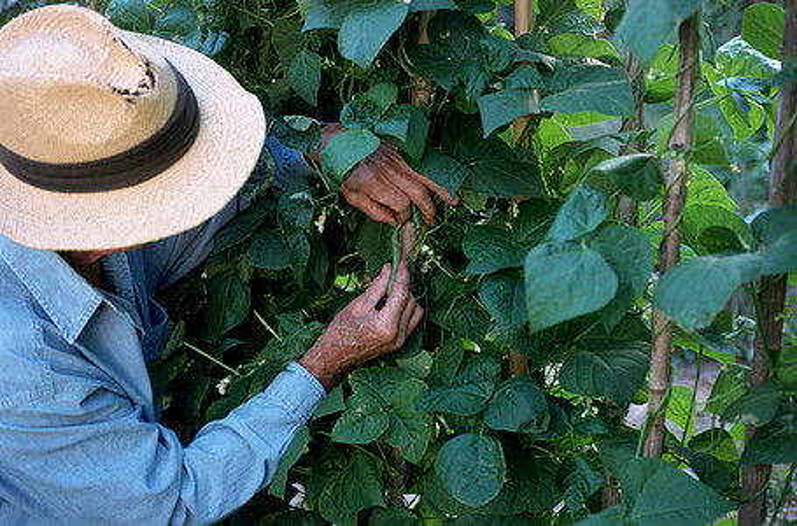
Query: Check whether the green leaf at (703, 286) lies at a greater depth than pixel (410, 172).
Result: No.
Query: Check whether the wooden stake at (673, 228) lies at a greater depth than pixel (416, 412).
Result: No.
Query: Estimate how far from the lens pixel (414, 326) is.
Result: 1.93 m.
